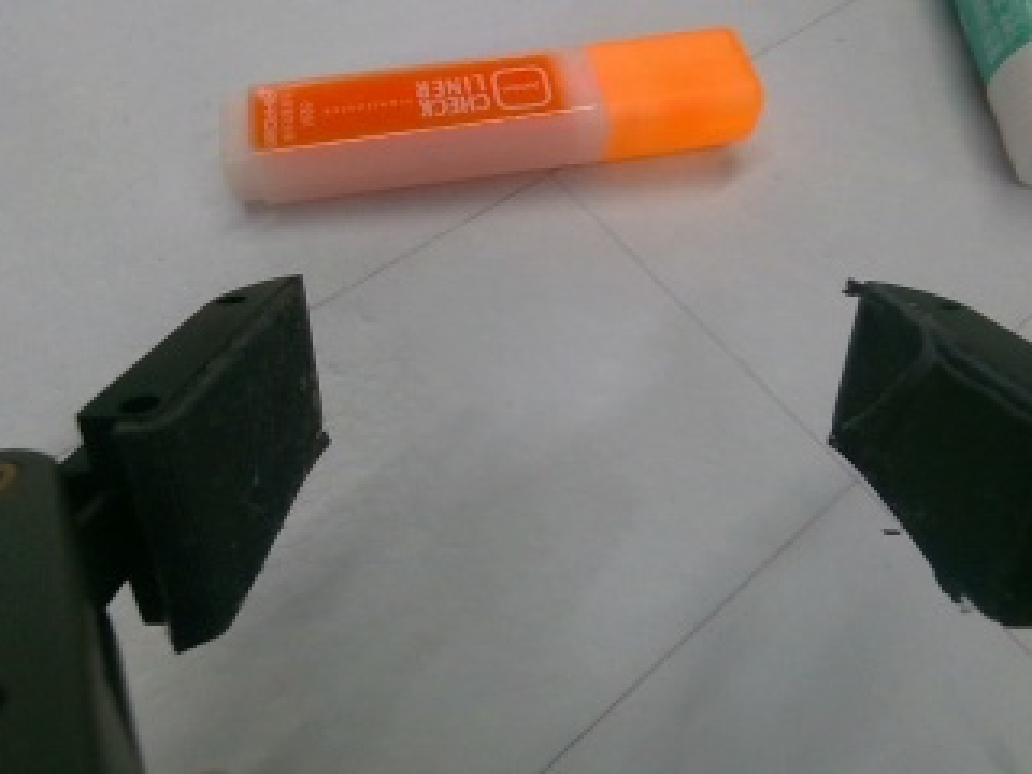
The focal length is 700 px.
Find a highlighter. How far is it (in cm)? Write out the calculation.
Location: (611, 101)
Endpoints: (224, 150), (759, 83)
Apparent size = √((759 − 224)² + (150 − 83)²) = 539 px
Real size ≈ 11.3 cm
Depth = focal length × real size / apparent size = 700 × 11.3 / 539 = 14.7 cm
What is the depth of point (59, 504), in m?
0.06
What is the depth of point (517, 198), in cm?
15.8
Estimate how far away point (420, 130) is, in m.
0.14
